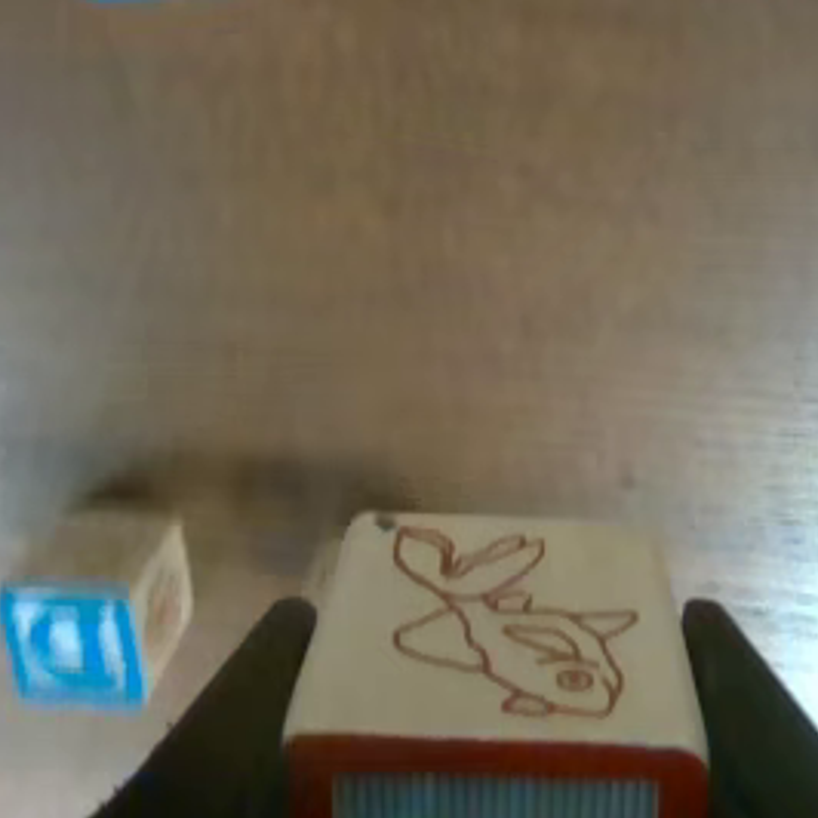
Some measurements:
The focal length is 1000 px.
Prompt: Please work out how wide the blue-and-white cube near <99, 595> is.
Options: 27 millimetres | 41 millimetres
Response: 41 millimetres

